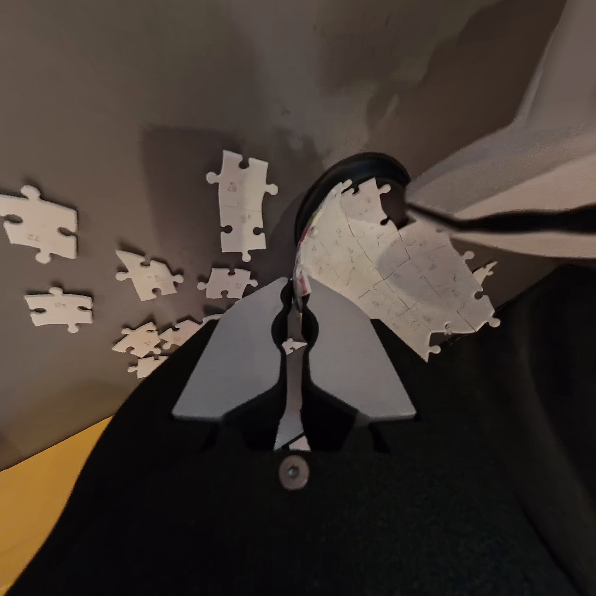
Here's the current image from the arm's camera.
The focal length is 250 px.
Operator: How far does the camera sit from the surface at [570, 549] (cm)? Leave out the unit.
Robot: 27.1
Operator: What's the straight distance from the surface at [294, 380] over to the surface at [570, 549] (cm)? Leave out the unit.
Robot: 34.7
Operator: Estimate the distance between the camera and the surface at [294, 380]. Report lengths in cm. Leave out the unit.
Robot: 32.6
